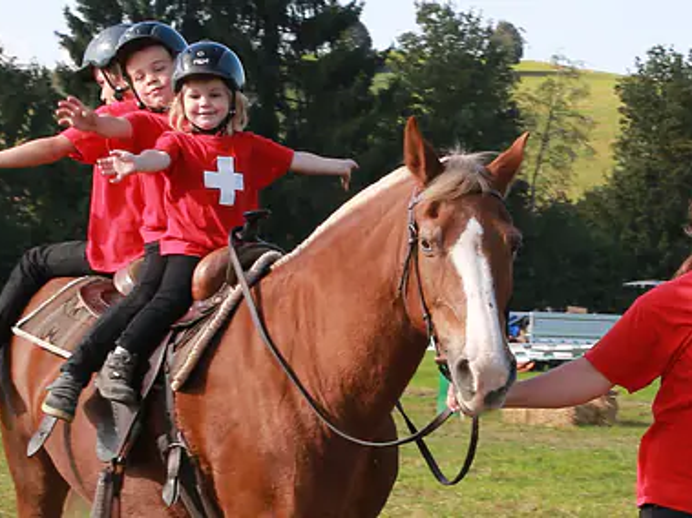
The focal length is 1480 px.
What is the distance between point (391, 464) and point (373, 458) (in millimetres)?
171

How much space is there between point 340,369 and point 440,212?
2.55 ft

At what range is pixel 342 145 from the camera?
53607mm

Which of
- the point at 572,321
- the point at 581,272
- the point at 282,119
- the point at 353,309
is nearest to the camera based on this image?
the point at 353,309

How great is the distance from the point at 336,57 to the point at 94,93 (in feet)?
34.6

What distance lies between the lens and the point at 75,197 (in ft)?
174

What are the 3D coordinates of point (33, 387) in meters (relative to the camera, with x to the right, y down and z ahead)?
(-1.38, 0.57, 6.66)

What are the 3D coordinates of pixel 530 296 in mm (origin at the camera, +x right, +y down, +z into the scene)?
(7956, 1616, 63633)

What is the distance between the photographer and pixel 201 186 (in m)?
5.66

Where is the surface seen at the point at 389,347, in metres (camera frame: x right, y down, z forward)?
(0.14, 0.28, 4.63)

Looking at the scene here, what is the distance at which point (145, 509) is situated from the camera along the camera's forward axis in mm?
5516

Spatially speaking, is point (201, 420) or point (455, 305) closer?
point (455, 305)

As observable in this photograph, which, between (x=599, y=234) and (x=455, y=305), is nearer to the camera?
(x=455, y=305)

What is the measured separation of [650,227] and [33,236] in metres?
31.9

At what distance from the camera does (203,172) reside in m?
5.64

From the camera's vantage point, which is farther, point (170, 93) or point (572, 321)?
point (572, 321)

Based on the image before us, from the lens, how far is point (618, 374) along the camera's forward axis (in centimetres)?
461

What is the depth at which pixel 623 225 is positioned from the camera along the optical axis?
72.5 meters

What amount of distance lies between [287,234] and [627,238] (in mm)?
24546

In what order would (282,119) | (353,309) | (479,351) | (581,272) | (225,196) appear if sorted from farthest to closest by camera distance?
(581,272) > (282,119) > (225,196) > (353,309) > (479,351)

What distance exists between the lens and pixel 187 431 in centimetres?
521

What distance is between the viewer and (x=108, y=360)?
5.41 meters

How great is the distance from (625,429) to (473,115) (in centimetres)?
4699
